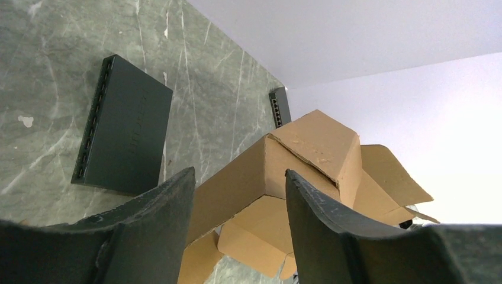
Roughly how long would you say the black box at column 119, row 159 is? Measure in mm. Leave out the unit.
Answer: 156
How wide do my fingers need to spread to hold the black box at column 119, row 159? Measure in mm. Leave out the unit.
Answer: 98
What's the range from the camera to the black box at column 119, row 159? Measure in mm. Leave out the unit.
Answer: 302
